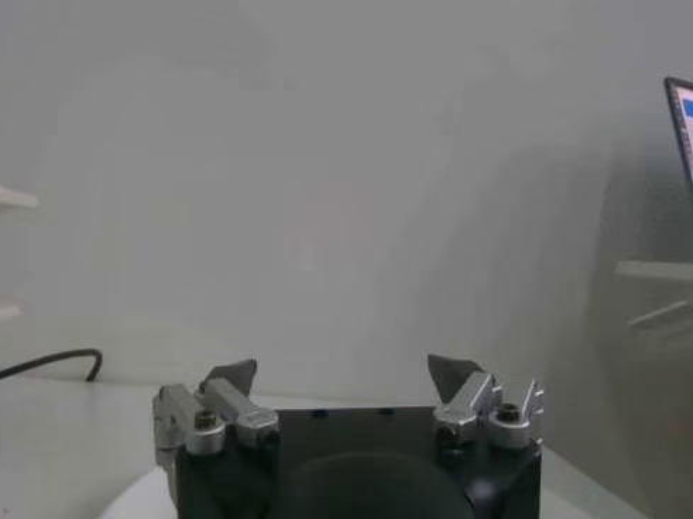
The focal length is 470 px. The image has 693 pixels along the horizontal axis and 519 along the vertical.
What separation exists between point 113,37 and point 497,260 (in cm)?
52.4

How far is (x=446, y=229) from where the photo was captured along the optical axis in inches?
23.49

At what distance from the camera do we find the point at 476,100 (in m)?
0.596

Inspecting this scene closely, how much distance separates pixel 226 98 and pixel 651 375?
68.9 cm

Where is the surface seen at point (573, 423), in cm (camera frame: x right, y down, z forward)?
(31.6, 22.9, 65.0)

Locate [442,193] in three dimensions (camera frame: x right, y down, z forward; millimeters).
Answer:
(120, -83, 593)

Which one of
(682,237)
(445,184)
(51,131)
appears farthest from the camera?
(682,237)

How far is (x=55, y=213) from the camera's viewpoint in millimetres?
495

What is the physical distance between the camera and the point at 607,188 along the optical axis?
64.7 centimetres

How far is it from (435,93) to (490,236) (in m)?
0.193

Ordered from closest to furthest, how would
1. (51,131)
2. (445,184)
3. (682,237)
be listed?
(51,131)
(445,184)
(682,237)

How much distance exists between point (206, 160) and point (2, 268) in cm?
25.0

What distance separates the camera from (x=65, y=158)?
494mm

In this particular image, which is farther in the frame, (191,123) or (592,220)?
(592,220)

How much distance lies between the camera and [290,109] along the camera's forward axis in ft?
1.783

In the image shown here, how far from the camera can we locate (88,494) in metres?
0.301

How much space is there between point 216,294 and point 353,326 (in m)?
0.170

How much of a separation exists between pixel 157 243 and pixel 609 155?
59.9 cm

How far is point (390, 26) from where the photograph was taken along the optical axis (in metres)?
0.563

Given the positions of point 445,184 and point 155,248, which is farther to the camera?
point 445,184

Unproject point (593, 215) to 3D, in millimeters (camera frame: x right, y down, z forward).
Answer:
(337, -60, 643)

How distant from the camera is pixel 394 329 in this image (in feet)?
1.928

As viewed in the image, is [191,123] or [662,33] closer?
[191,123]
